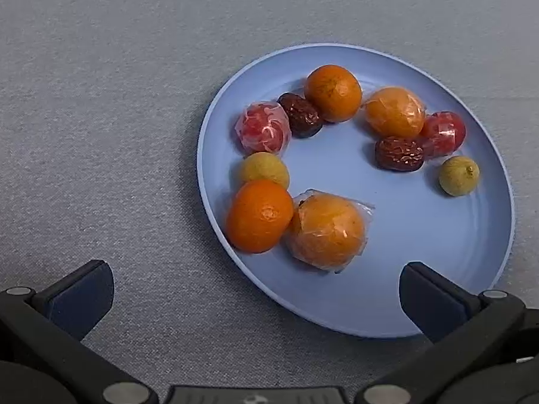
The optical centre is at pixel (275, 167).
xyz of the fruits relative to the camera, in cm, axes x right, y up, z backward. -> (4.3, 3.7, -27.8)
